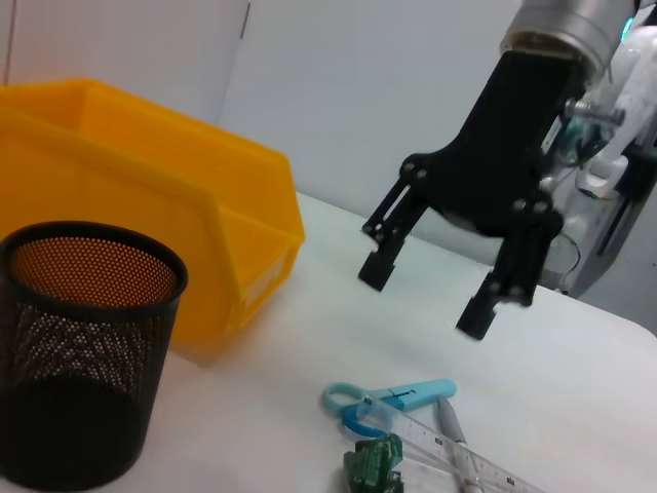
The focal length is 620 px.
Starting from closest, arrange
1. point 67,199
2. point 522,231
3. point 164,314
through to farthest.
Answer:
point 164,314 < point 522,231 < point 67,199

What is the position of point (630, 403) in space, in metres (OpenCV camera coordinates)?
(0.277, 0.138, 0.565)

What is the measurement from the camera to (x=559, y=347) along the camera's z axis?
0.628 meters

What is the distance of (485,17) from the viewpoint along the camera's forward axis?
2.372 feet

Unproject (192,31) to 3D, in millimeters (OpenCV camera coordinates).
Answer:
(-137, -233, 673)

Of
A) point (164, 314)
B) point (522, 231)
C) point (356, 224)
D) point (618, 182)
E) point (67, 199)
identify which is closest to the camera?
point (164, 314)

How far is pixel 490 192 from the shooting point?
0.356 m

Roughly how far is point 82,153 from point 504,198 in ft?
0.836

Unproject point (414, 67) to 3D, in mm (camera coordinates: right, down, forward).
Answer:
(112, -220, 759)

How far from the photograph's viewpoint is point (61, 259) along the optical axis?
31.9cm

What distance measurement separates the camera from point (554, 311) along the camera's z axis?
0.715 meters

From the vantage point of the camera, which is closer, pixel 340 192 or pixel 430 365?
pixel 430 365

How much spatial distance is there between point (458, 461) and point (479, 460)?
17mm

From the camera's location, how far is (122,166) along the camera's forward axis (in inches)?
15.13

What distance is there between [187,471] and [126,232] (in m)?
0.130

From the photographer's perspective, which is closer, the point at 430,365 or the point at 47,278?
the point at 47,278

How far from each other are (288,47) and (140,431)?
58.8cm

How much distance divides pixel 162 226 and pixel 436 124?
18.60 inches

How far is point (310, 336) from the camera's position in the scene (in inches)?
19.63

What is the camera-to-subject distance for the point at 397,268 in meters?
0.688

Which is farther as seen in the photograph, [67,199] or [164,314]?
[67,199]

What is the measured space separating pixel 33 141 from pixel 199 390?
189mm

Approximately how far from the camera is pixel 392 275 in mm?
665
